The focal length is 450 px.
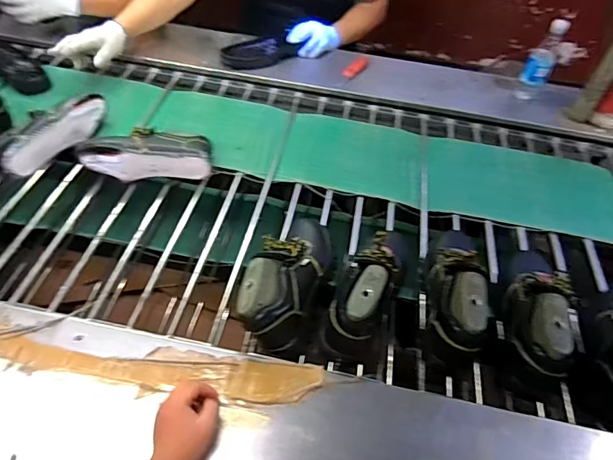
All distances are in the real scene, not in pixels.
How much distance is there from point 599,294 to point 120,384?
86.4 centimetres

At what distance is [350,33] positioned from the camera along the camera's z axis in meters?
1.480

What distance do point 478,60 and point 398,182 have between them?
5.969ft

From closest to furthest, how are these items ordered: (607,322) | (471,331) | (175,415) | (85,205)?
(175,415)
(471,331)
(607,322)
(85,205)

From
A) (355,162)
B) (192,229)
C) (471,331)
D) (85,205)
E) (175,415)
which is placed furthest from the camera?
(192,229)

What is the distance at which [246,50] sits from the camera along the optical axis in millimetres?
1284

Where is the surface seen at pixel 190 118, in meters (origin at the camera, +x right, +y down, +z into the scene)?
(-0.298, -0.286, 1.144)

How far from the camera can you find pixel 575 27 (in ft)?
7.820

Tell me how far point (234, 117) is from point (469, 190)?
0.598 m

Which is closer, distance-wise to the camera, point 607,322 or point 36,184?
point 607,322

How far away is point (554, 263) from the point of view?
95.4 centimetres

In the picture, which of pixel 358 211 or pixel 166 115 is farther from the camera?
pixel 166 115

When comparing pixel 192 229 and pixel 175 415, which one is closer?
pixel 175 415

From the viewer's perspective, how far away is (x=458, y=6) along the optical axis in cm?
236.7

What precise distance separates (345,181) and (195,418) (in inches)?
25.00

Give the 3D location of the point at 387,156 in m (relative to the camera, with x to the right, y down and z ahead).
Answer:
(0.195, -0.178, 1.108)

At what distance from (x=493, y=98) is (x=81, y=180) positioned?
1111 millimetres

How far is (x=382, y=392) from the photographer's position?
2.177 feet

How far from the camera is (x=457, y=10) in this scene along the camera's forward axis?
2384 millimetres

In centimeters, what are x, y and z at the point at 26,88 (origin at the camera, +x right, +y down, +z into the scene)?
(-71.7, -36.2, 112.1)

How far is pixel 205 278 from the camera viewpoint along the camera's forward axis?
1.172m

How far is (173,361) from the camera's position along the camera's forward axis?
0.663m

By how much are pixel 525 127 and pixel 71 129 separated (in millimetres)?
1172
